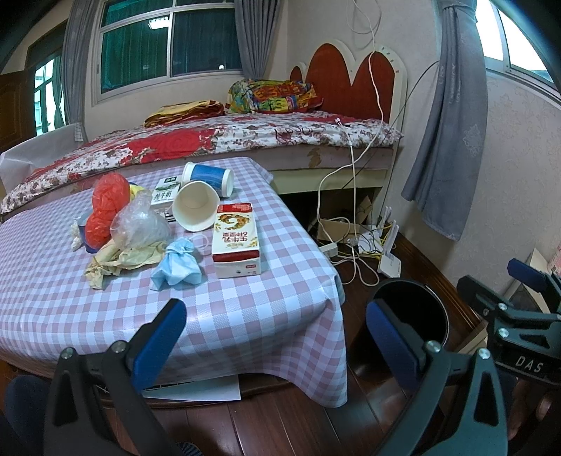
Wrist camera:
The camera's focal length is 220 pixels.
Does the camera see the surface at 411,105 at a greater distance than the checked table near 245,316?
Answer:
yes
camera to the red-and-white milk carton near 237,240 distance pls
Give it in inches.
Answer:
Approximately 9.0 in.
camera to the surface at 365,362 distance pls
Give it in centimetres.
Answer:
About 47.9 cm from the camera.
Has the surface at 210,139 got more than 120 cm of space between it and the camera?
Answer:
no
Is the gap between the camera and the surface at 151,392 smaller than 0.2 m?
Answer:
no
